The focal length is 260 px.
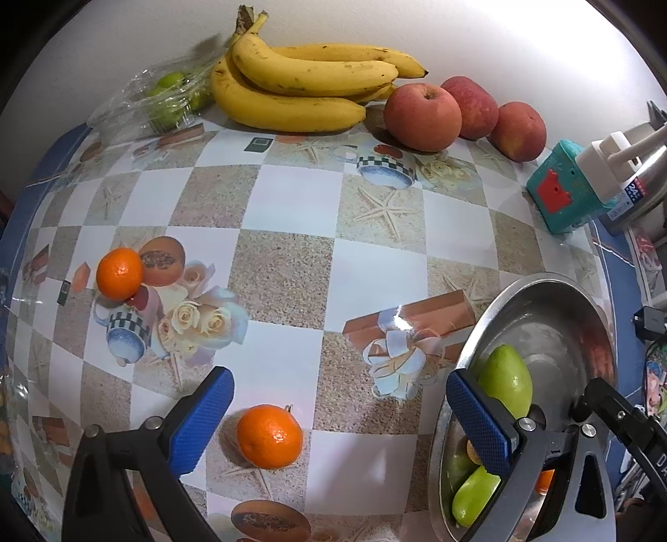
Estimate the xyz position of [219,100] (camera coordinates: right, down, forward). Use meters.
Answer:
(-0.116, -0.189, 0.178)

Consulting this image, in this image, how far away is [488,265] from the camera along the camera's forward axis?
17.8cm

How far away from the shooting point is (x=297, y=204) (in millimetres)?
177

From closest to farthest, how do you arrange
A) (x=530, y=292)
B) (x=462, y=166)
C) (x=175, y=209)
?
1. (x=530, y=292)
2. (x=175, y=209)
3. (x=462, y=166)

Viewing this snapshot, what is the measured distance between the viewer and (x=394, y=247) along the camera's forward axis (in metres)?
0.174

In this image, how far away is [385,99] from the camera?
233 mm

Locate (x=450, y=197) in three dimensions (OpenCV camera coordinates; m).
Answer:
(0.097, -0.082, 0.194)

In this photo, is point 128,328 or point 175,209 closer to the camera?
point 128,328

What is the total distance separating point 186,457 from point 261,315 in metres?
0.101

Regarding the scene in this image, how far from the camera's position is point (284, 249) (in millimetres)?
166

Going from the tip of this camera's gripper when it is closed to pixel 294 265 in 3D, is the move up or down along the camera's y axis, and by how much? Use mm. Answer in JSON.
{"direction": "up", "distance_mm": 53}

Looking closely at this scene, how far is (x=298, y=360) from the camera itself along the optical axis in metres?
0.148

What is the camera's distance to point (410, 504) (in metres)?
0.124

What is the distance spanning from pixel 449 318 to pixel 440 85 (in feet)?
0.929

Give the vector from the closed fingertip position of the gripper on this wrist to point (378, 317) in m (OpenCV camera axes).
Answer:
(0.026, -0.019, 0.028)

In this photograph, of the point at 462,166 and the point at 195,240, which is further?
the point at 462,166

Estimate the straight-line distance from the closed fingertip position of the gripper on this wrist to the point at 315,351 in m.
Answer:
0.024

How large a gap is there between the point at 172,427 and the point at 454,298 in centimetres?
17.7

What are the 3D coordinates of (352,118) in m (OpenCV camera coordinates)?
(0.013, -0.155, 0.189)

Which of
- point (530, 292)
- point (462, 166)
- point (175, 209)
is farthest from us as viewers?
point (462, 166)

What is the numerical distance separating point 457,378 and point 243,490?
145 millimetres

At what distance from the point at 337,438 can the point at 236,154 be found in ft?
0.769

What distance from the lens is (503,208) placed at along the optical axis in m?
0.200

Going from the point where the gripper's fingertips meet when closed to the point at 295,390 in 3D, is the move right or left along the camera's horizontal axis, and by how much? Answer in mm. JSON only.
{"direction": "left", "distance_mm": 25}

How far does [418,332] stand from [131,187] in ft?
0.933

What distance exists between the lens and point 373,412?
143 millimetres

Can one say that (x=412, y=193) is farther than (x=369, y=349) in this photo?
Yes
